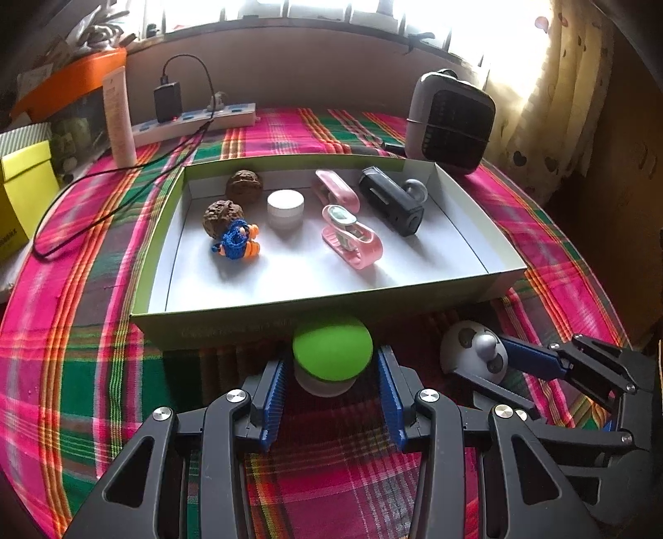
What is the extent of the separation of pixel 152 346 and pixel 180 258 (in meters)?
0.065

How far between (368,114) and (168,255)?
51.4 cm

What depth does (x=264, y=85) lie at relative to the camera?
429 mm

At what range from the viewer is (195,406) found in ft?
0.337

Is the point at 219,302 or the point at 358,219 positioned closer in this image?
the point at 219,302

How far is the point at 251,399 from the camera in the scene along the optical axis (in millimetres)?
79

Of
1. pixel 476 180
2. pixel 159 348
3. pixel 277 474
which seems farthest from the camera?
pixel 476 180

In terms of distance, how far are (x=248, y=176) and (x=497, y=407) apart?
207 millimetres

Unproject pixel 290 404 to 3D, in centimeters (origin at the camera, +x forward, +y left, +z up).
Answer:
(11.2, 2.0, -5.9)

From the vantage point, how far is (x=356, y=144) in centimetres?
31.3

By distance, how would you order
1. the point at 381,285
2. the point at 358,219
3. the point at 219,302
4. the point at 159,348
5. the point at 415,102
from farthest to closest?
the point at 415,102 > the point at 358,219 > the point at 381,285 > the point at 219,302 > the point at 159,348

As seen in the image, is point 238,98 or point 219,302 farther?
point 238,98

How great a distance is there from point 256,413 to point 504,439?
0.079 metres

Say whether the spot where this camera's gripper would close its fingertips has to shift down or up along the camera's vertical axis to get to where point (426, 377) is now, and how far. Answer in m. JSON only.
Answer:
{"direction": "down", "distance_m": 0.018}

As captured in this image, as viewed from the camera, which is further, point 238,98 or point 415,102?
point 238,98

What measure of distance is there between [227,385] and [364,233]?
0.405ft

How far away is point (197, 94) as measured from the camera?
39.4 centimetres

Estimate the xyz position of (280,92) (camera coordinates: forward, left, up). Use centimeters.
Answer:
(45.2, 11.5, 42.4)

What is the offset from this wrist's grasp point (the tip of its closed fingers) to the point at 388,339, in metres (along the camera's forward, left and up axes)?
(0.010, -0.032, 0.002)

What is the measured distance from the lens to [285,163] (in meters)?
0.198

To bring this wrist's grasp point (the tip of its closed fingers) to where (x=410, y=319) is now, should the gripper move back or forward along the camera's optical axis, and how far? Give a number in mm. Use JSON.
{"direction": "forward", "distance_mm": 20}

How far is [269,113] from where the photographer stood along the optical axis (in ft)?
1.290

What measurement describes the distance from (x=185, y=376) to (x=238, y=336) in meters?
0.038

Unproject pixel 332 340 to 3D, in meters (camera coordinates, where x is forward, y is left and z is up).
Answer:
(0.104, 0.000, -0.024)

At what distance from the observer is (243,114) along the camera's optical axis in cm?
32.0

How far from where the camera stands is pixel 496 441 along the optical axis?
0.175 feet

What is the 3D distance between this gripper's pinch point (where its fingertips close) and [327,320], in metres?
0.027
